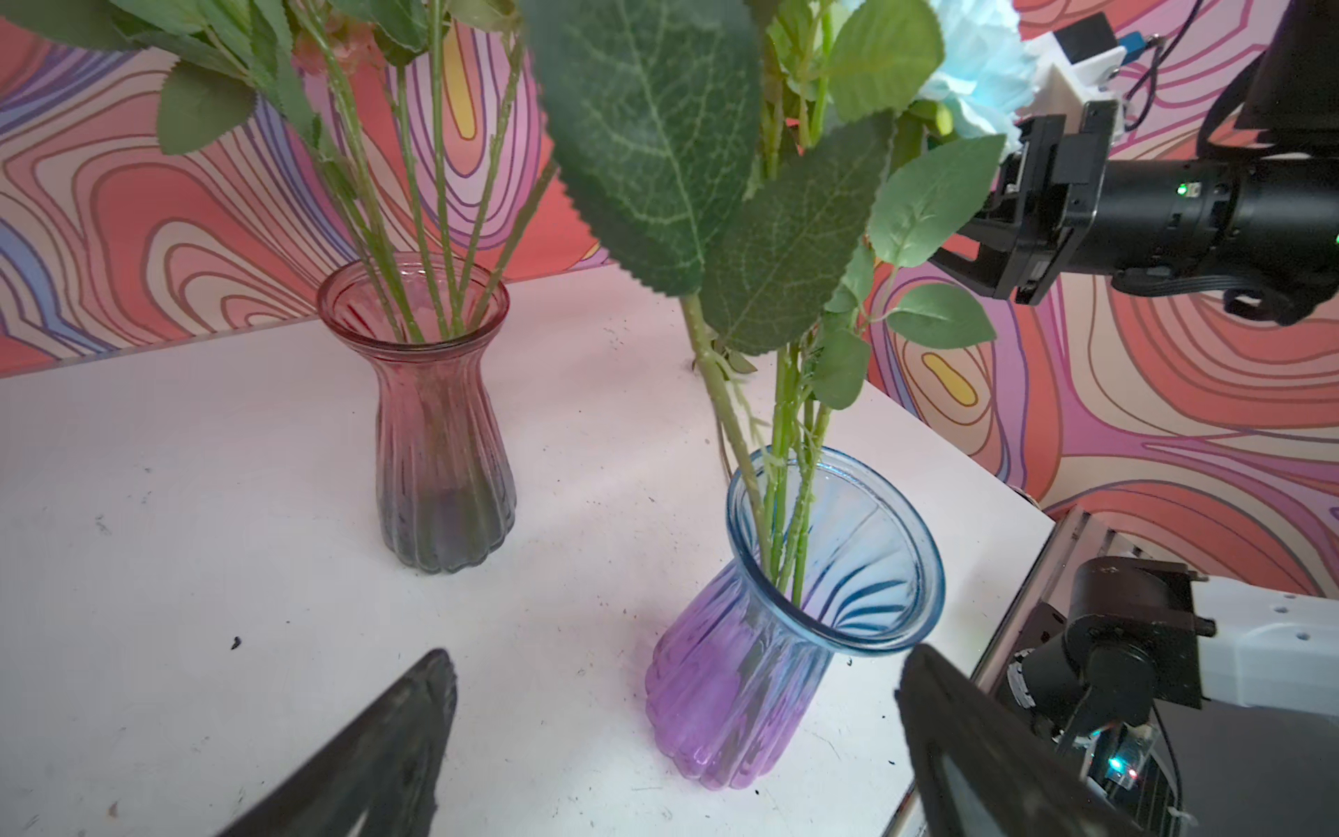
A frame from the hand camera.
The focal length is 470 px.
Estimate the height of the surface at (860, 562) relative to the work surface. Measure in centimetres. 18.7 centimeters.
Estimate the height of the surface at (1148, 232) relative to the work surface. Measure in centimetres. 33.2 centimeters.
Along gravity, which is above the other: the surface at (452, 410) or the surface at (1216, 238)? The surface at (1216, 238).
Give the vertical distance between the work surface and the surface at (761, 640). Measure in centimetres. 15.4 centimeters.
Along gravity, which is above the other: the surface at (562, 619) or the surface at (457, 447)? The surface at (457, 447).
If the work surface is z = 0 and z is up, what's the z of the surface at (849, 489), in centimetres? 20.8 centimeters.
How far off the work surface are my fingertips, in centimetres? 27.8 centimeters.
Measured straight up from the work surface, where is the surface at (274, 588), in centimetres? 0.0 centimeters.
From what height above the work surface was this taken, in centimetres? 37.7 centimeters.
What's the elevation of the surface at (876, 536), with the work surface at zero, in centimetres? 20.0 centimeters.
